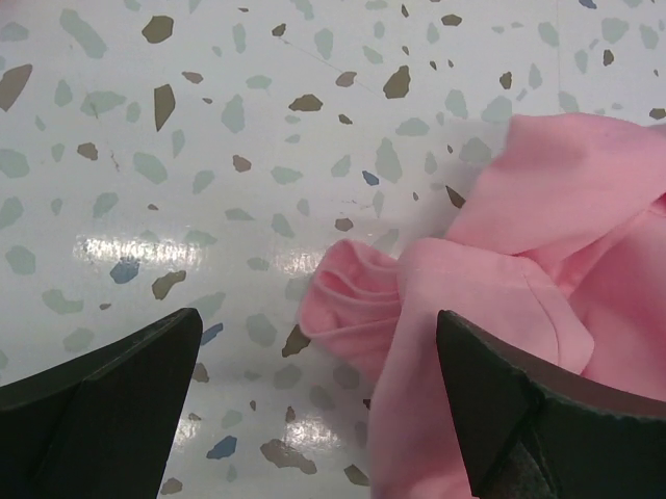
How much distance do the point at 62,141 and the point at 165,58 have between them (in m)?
0.070

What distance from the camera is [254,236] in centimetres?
21.9

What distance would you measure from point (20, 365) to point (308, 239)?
6.00 inches

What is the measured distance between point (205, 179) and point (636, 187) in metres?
0.201

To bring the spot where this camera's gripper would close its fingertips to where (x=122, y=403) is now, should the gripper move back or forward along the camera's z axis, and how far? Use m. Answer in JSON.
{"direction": "back", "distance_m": 0.054}

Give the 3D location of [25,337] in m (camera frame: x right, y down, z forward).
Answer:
(-0.152, 0.041, 0.194)

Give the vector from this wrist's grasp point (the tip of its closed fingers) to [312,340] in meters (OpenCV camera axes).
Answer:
(-0.006, 0.022, 0.069)

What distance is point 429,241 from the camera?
175 mm

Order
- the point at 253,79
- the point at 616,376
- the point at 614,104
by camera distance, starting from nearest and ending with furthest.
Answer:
the point at 616,376
the point at 253,79
the point at 614,104

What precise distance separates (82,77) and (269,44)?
102mm

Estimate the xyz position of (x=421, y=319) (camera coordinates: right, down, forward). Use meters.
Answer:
(0.031, 0.025, 0.154)

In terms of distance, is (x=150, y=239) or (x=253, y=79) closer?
(x=150, y=239)

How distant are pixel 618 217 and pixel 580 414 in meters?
0.133

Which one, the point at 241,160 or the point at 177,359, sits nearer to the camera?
the point at 177,359

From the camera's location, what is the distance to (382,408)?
0.502 feet

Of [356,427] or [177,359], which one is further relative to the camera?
[356,427]

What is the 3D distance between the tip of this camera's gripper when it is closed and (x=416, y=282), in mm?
43

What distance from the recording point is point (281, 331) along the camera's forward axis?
0.707 ft

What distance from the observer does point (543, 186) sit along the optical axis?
17.5 centimetres

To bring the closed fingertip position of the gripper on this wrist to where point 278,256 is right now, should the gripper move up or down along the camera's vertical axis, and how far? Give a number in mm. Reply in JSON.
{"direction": "up", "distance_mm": 23}

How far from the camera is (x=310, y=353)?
21.7 centimetres

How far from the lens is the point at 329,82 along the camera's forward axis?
0.237m

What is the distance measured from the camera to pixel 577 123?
0.175m

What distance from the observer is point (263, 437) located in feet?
0.680

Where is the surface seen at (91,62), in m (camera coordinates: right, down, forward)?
(-0.133, -0.102, 0.215)

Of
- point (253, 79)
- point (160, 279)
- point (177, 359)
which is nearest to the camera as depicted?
point (177, 359)

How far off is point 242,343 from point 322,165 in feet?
0.350
